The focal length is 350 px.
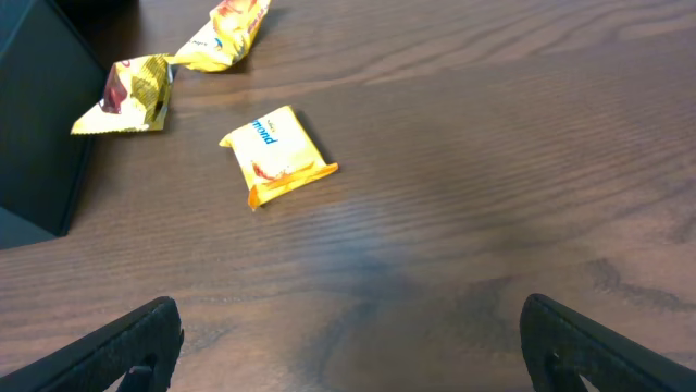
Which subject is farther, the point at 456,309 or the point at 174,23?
the point at 174,23

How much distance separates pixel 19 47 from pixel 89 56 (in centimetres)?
7.7

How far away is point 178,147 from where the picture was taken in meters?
0.28

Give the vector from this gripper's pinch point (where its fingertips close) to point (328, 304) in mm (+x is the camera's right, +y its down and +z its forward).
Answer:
(-9, 27, 103)

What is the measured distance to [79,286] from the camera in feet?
0.71

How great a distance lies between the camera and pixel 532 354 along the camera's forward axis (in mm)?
90

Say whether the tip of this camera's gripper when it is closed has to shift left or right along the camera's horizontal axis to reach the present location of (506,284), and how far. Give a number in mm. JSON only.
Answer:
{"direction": "right", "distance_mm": 90}

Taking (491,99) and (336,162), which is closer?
(336,162)

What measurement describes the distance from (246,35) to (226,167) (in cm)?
13.6

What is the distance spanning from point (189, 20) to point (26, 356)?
33.6cm

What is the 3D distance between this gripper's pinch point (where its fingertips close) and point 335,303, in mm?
106

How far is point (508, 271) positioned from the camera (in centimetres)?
19.8

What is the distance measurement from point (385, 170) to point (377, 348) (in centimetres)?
11.6

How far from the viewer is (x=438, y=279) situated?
0.655 feet

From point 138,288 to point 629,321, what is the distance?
0.897ft

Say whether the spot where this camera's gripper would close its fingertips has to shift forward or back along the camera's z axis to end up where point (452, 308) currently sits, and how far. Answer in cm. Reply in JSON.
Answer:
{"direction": "forward", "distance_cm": 9.5}

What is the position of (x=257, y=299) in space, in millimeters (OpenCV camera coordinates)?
(-50, 61, 203)

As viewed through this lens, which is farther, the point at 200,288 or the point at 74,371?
the point at 200,288

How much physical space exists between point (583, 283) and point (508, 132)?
0.372 ft

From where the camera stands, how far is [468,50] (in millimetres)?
309

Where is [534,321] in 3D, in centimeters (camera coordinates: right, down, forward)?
(4.8, 3.2, 8.9)

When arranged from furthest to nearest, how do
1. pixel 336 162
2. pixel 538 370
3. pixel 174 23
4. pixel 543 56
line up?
1. pixel 174 23
2. pixel 543 56
3. pixel 336 162
4. pixel 538 370

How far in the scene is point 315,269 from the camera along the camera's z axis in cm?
21.0

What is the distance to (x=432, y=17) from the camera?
0.34 meters

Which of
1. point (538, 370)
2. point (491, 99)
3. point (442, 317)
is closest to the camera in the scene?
point (538, 370)

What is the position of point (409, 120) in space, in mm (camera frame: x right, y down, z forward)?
(49, -56, 269)

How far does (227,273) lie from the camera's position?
8.41 inches
